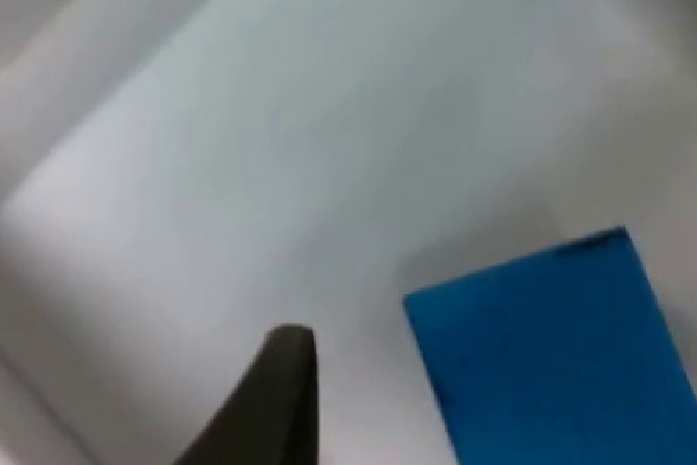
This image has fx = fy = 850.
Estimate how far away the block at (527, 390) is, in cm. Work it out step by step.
Real size ≈ 4.5 cm
Opposite edges: (444, 418), (673, 342)
Size in pixels = √((673 − 444)² + (418 − 342)²) = 241 px
Distance from the camera = focal length × real size ÷ size in pixels = 850 × 4.5 ÷ 241 = 15.9 cm
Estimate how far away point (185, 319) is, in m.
0.218
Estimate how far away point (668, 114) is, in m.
0.231
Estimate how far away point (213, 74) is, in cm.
23.6
